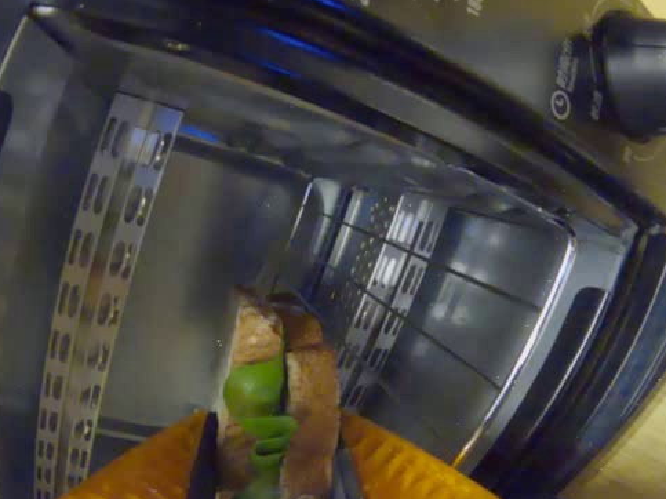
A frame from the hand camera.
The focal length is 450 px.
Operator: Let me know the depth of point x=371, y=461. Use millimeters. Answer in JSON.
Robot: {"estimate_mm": 105}
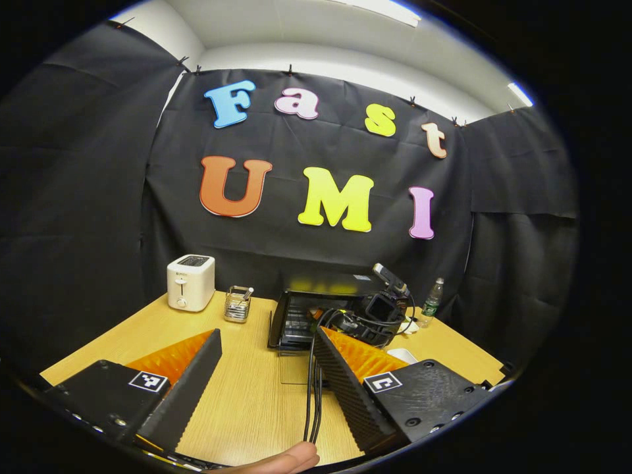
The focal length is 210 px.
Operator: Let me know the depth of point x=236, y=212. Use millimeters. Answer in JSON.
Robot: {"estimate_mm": 842}
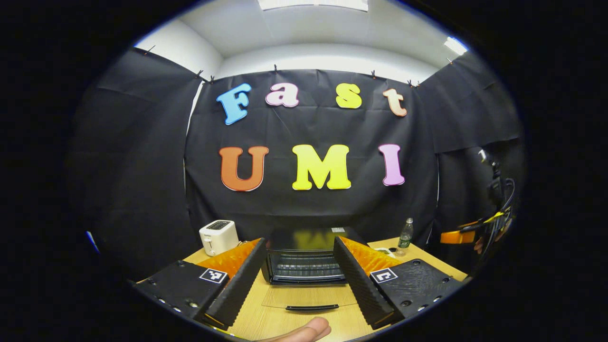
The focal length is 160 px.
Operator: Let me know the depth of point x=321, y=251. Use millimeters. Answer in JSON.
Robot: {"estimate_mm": 381}
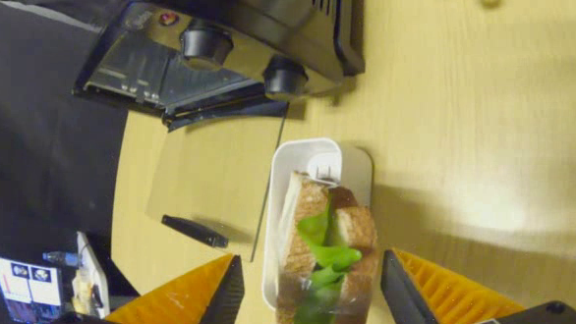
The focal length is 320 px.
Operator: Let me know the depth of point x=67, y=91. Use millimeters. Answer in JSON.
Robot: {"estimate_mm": 1023}
